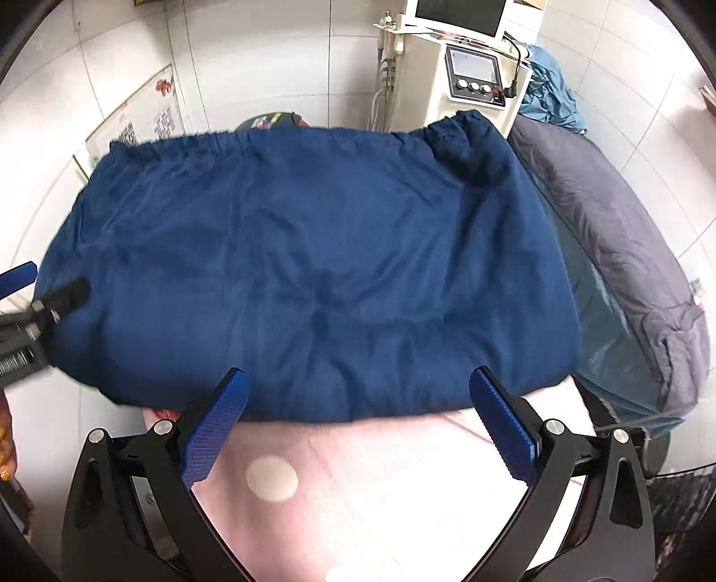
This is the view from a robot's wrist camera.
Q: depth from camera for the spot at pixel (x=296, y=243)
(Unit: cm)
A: 21.1
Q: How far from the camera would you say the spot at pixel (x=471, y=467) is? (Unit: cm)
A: 34.0
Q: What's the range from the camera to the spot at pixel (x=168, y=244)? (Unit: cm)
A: 19.1
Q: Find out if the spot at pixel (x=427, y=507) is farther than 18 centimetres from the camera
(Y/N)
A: Y
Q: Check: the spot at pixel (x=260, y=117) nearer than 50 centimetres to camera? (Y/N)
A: N
